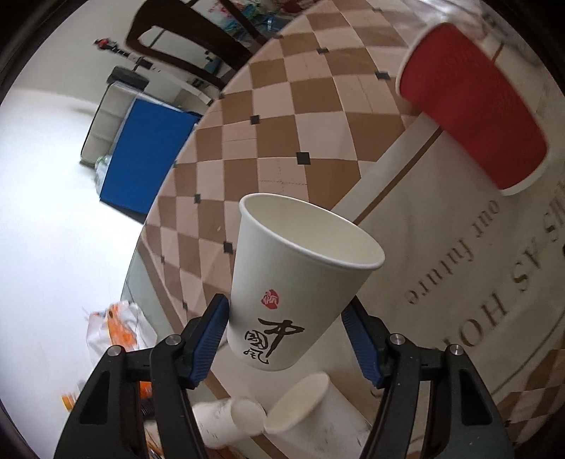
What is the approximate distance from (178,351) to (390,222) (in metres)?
0.17

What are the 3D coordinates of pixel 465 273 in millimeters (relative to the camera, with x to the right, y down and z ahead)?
(147, 27, 128)

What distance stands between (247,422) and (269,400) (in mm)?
42

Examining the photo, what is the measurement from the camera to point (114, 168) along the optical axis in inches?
24.82

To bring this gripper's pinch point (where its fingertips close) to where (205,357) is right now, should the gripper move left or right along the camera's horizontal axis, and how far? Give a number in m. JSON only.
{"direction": "left", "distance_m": 0.032}

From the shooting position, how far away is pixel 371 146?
16.8 centimetres

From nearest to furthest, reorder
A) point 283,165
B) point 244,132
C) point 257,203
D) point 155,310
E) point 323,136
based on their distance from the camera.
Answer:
point 257,203 < point 323,136 < point 283,165 < point 244,132 < point 155,310

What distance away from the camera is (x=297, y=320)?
0.287ft

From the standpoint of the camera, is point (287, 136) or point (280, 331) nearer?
point (280, 331)

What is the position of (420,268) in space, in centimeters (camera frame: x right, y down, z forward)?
(10.9, 2.3, 14.9)

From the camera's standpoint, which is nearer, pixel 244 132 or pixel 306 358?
pixel 306 358

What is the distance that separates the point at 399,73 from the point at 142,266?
0.46 meters

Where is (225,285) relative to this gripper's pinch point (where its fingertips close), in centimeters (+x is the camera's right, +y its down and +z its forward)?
(-6.9, 1.9, 11.3)

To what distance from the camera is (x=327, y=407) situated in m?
0.13

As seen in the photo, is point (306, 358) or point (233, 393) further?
point (233, 393)

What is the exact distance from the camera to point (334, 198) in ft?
0.61

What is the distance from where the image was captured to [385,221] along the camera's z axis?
0.16 meters

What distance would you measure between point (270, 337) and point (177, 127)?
0.88m

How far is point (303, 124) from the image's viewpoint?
7.84 inches

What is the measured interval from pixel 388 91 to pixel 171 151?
31.98 inches

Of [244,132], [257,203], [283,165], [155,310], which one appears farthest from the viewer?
[155,310]

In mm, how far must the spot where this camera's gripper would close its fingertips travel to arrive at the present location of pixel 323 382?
96

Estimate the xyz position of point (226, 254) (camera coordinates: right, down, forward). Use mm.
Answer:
(-66, 17, 242)

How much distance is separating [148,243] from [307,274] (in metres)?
0.36

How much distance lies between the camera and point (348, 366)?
173 mm

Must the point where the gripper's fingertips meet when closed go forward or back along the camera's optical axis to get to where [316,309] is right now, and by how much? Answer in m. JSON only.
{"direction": "back", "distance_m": 0.046}

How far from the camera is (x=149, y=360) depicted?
6.4cm
